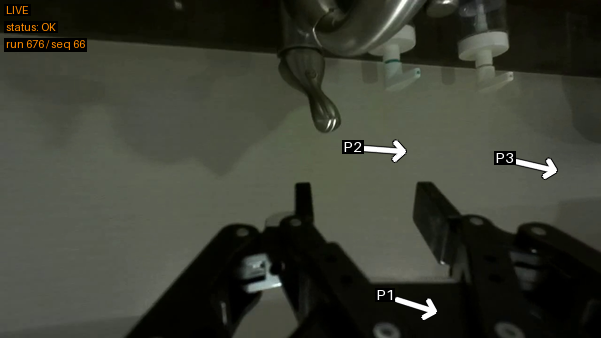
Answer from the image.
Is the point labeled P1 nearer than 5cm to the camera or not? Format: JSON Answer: {"answer": false}
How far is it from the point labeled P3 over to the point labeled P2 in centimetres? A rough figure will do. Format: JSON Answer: {"answer_cm": 30}
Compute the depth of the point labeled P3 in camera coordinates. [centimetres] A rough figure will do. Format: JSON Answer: {"answer_cm": 60}
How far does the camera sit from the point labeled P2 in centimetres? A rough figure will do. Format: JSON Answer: {"answer_cm": 51}
